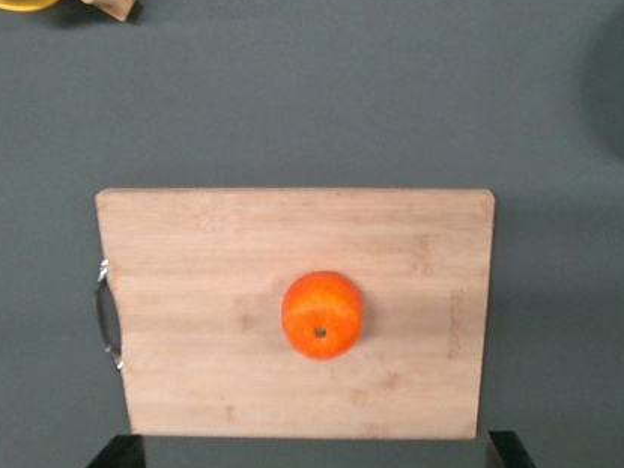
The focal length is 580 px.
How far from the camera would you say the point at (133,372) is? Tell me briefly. The point at (133,372) lies at roughly 55.1 centimeters from the camera.
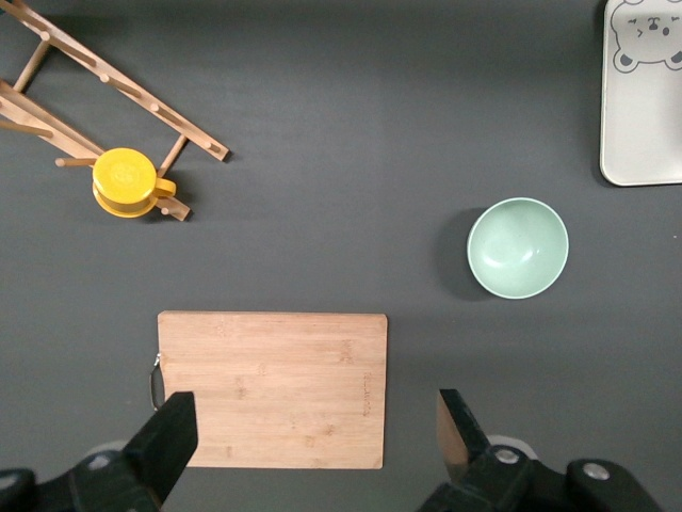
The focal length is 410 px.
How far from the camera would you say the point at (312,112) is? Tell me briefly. The point at (312,112) lies at roughly 57.3 centimeters from the camera.
